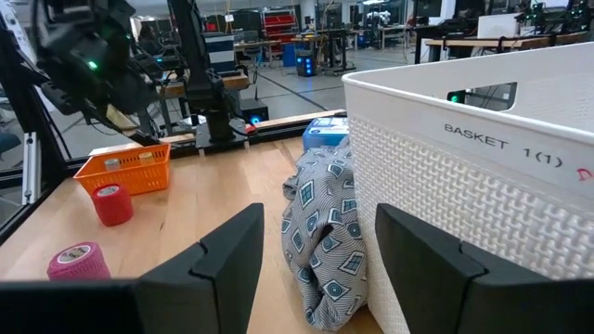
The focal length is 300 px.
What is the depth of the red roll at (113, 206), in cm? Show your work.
True size: about 6.3 cm
Opposite edges: (106, 186), (120, 223)
Apparent size = sqrt((120 - 106)^2 + (223 - 186)^2) = 40 px
Distance = focal length * true size / apparent size = 300 * 6.3 / 40 = 47.2 cm
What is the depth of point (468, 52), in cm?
348.0
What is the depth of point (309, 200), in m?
0.257
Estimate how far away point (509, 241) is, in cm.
11.5
